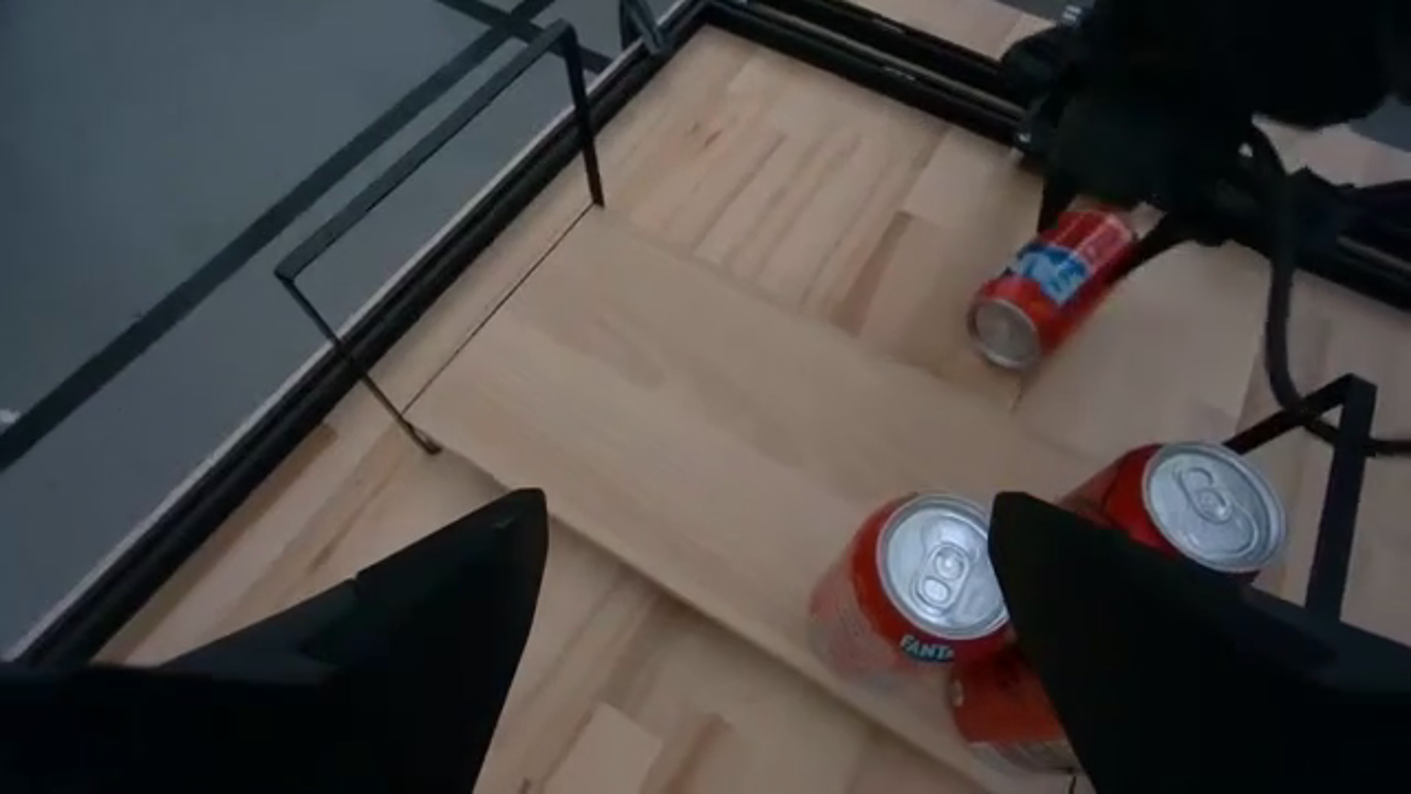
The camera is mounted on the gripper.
Question: Does the canned beverage at (1030, 305) fit in 3 cm of space side to side?
Answer: No

Question: The canned beverage at (1030, 305), length end to end? Give it in cm. Roughly is fine.
Answer: About 12 cm

Question: Could you check which is nearer to the camera, the canned beverage at (1030, 305) or the red cola can at (909, 614)?
Answer: The red cola can

